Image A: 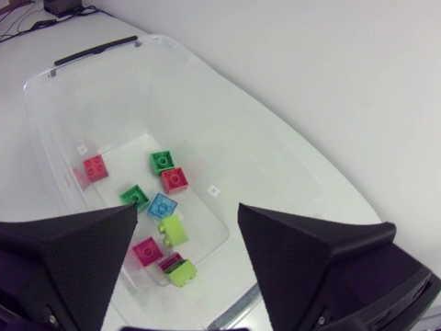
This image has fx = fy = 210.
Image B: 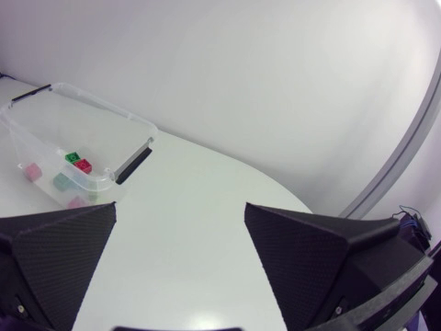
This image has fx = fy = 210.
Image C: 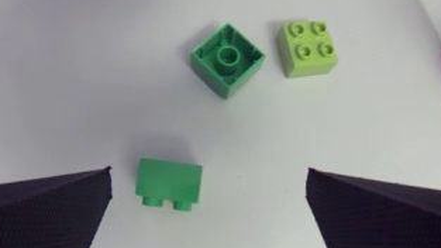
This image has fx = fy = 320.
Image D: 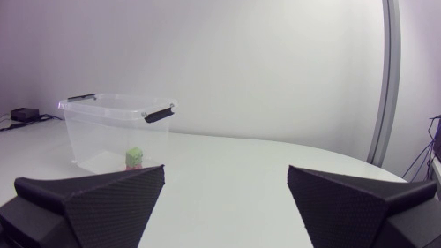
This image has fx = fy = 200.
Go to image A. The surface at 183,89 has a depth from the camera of 9.6 inches.
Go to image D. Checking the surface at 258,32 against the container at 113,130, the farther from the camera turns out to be the surface at 258,32.
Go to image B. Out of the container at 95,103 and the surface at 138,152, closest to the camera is the surface at 138,152.
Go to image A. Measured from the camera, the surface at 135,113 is 11.6 inches away.
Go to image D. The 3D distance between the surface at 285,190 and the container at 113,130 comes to 15.7 inches.
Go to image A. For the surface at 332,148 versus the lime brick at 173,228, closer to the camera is the lime brick at 173,228.
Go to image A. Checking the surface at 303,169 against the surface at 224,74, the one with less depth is the surface at 303,169.
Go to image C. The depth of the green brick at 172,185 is 6.1 inches.
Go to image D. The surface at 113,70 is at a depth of 30.8 inches.
